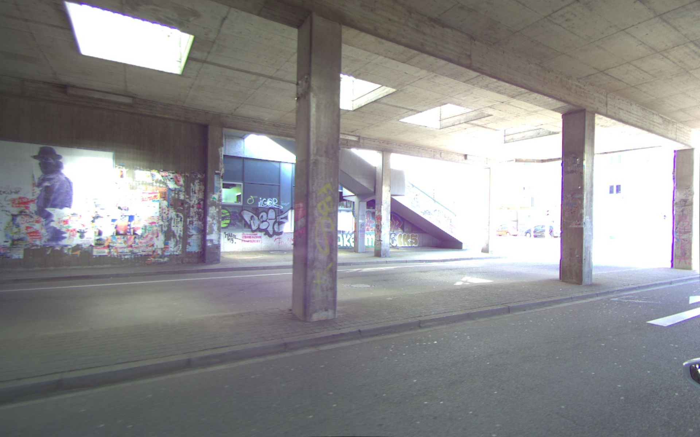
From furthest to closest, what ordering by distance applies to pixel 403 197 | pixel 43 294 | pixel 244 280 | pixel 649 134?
pixel 403 197 → pixel 649 134 → pixel 244 280 → pixel 43 294

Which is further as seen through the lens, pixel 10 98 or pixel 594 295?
pixel 10 98

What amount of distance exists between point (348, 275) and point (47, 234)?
8.37 meters

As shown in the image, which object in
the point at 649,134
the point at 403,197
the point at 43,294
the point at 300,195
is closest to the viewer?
the point at 300,195

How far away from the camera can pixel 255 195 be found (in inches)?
643

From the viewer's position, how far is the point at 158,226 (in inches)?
444

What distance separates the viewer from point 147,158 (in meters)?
11.1

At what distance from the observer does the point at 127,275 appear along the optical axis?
31.5ft

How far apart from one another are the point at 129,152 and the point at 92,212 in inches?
78.5

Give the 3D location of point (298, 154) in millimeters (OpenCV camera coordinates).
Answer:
(-757, -890, 4974)

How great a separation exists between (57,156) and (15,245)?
252 cm

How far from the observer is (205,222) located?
11817mm

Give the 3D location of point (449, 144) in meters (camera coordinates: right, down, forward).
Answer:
(4.40, -3.36, 16.38)

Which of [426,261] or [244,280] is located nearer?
[244,280]

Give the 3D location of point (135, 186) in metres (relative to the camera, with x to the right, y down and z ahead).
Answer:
(-6.62, -1.00, 10.94)

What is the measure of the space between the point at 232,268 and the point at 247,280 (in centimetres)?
275

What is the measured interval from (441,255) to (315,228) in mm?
12347

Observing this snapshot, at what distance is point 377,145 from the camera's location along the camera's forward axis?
15436 mm

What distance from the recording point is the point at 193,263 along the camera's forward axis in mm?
11476

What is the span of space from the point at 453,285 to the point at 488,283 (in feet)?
3.16

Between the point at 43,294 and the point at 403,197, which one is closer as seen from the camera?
the point at 43,294

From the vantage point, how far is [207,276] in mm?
9434

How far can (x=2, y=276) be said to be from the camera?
8532mm
